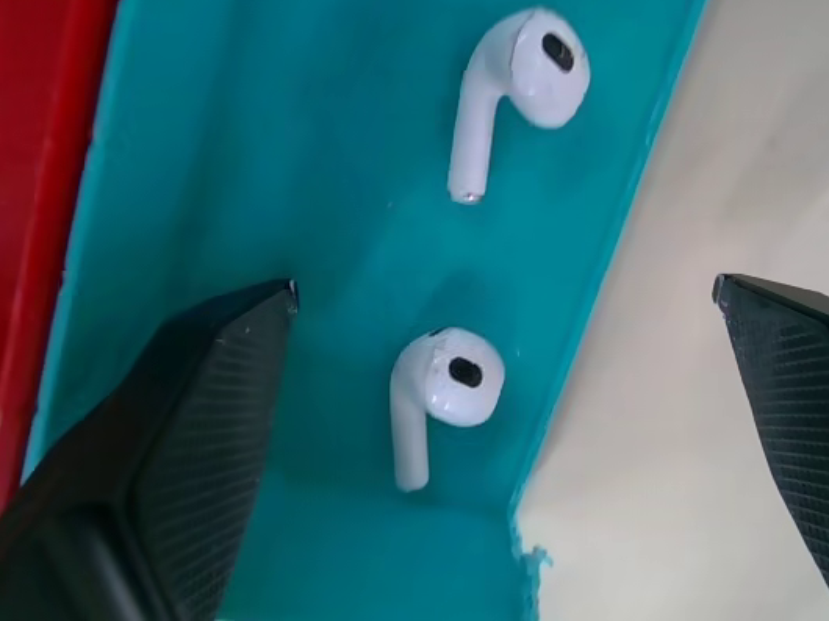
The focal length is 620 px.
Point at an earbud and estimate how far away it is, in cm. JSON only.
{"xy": [448, 377], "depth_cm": 11.2}
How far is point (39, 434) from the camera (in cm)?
7.2
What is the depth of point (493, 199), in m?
0.118
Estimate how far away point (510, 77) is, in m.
0.097
